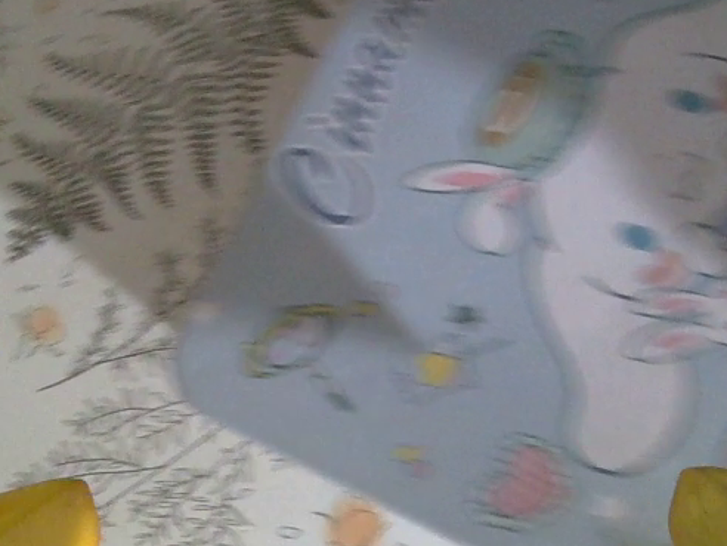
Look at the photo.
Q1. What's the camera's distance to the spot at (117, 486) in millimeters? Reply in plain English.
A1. 191 millimeters.

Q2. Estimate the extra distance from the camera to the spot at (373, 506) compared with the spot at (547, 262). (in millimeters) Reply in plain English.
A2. Something like 54 millimeters.

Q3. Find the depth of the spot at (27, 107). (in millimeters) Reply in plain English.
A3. Roughly 238 millimeters from the viewpoint.

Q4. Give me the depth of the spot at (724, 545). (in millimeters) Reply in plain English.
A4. About 76 millimeters.

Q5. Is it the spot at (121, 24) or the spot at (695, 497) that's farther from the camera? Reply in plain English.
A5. That's the spot at (121, 24).

